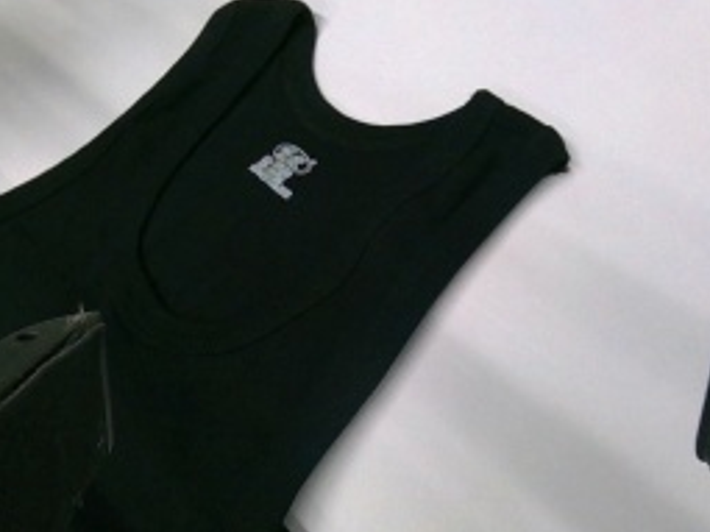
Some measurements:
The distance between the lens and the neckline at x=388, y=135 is 27.3 cm.
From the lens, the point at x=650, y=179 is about 23.6 cm away.
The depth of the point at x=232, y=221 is 27.1 cm.
